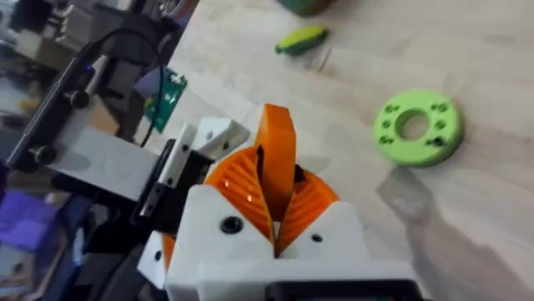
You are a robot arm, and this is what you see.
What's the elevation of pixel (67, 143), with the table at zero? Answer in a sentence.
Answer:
It's 269 mm up.
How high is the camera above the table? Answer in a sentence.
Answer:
It's 342 mm up.
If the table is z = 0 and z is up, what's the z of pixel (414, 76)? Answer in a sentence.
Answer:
Its height is 0 mm.
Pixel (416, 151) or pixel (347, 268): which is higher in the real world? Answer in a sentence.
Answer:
Pixel (347, 268) is higher.
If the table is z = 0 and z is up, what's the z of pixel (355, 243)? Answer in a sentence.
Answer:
It's 233 mm up.
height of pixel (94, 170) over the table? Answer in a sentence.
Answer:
Its height is 239 mm.
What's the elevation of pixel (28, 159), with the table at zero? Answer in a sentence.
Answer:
It's 293 mm up.
